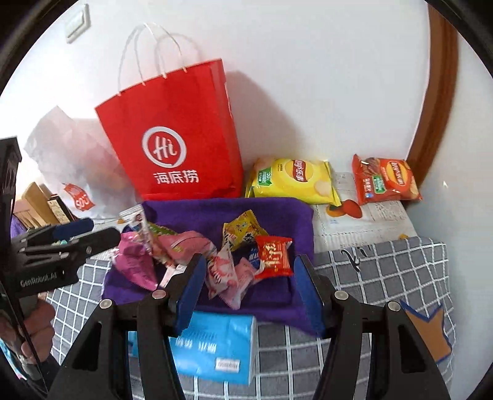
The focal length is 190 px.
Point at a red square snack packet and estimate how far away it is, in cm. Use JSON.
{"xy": [382, 179], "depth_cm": 34.3}
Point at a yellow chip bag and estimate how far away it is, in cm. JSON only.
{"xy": [305, 181], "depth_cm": 36.2}
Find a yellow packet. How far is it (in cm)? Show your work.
Location: (242, 231)
Edge pixels: (222, 242), (258, 222)
Span in the image = √((258 − 222)² + (242 − 222)²) = 41 px
Physical span ≈ 6.4 cm
Depth = focal length × physical span / span in the image = 190 × 6.4 / 41 = 29.7 cm
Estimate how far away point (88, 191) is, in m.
0.29
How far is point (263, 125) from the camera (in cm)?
36.1
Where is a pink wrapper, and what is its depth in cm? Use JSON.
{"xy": [132, 260], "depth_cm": 25.0}
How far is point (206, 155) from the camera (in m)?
0.29
